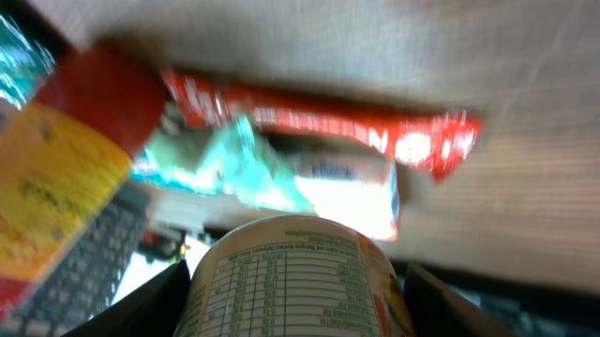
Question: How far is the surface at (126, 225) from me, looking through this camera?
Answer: 52.1cm

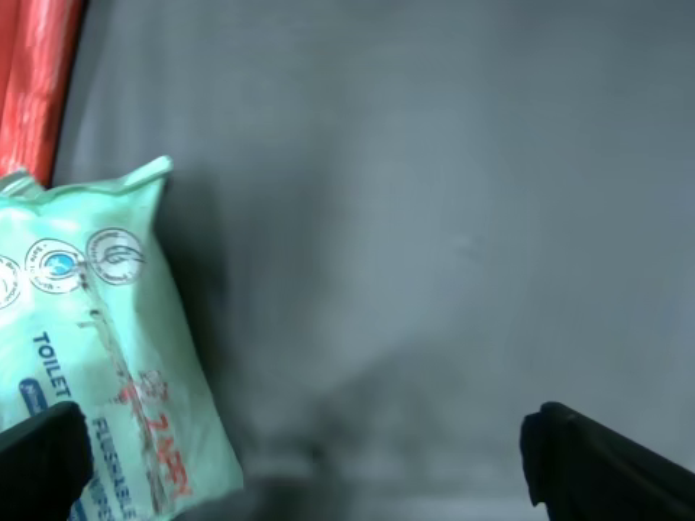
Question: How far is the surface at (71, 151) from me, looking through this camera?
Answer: 12.7cm

